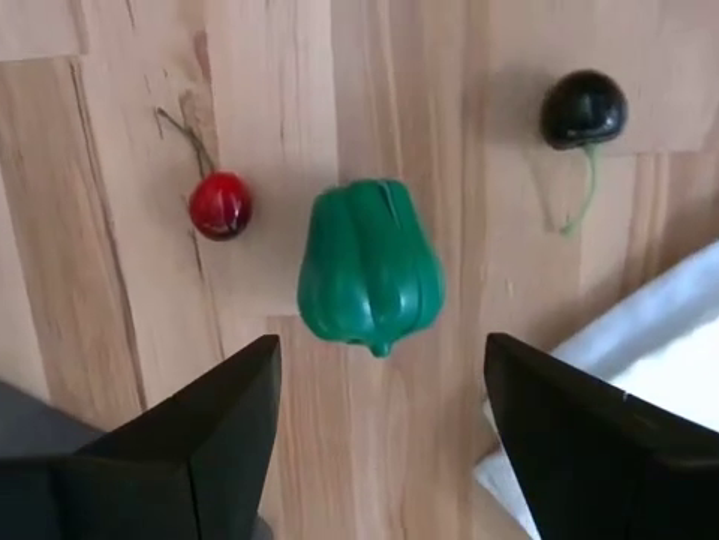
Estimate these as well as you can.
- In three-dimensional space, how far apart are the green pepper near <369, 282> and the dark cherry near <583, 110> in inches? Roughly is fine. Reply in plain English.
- My estimate is 3 in.
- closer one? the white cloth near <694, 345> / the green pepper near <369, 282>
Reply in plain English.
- The nearer one is the green pepper.
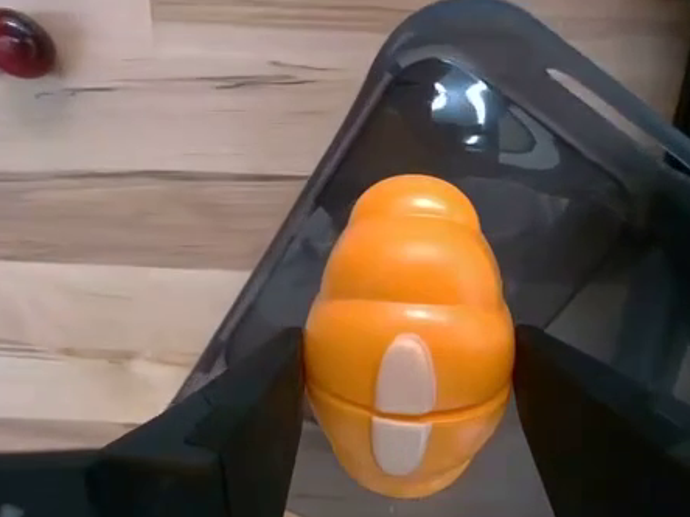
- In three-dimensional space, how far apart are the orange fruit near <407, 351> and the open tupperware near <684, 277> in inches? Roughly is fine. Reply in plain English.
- My estimate is 6 in.
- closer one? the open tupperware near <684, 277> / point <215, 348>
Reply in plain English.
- The nearer one is the open tupperware near <684, 277>.
